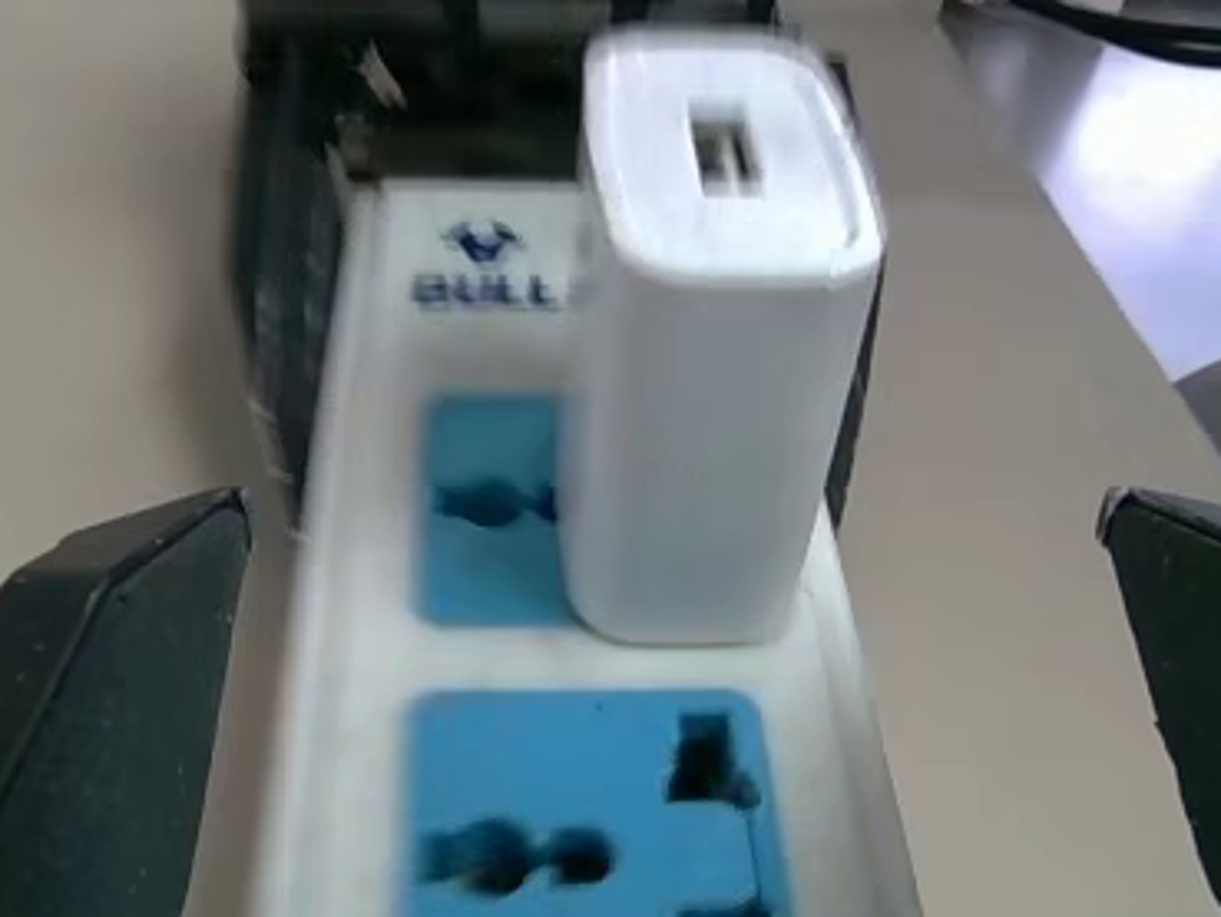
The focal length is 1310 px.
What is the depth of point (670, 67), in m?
0.119
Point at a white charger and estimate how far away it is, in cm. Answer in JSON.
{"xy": [729, 266], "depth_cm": 10.0}
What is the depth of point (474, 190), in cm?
17.2
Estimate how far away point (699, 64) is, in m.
0.120
